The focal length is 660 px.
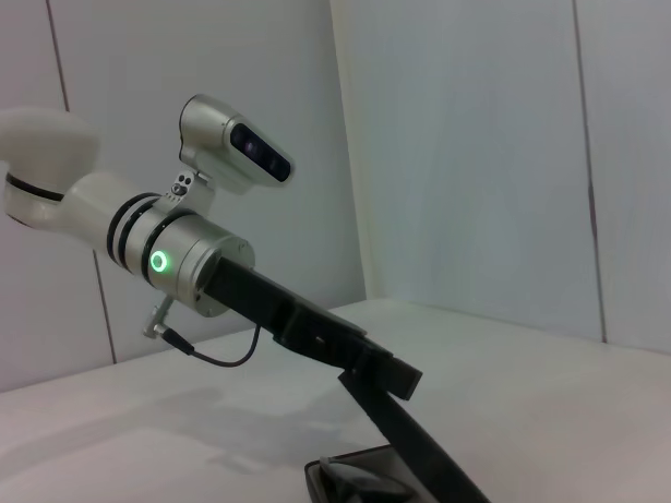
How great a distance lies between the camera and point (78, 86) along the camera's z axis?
697 millimetres

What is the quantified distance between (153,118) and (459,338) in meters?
0.42

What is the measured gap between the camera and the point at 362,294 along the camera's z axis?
943mm

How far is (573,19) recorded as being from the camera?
57.1cm

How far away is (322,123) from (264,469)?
516 millimetres

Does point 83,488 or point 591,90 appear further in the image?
point 591,90

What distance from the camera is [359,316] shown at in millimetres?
853

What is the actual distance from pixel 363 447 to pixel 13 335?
0.42 metres

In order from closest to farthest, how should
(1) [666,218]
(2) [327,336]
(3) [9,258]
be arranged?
(2) [327,336], (1) [666,218], (3) [9,258]

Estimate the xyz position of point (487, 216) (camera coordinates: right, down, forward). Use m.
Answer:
(0.167, -0.038, 0.724)

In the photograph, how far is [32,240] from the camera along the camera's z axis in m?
0.69

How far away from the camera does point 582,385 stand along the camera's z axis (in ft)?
1.80

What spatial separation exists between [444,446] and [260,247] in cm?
43.5

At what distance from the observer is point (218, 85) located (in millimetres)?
779

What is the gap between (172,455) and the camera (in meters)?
0.50

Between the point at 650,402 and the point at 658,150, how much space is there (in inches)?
7.93

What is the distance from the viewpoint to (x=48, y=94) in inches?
26.89

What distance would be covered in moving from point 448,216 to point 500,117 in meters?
0.15

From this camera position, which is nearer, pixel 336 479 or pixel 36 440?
pixel 336 479

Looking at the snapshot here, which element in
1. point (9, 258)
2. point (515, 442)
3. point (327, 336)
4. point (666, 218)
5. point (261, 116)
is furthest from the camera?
point (261, 116)

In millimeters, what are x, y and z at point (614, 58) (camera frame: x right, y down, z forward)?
(231, -160, 548)

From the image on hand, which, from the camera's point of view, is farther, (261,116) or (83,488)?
(261,116)

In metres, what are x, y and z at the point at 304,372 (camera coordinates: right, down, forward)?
(-0.030, 0.120, 0.653)
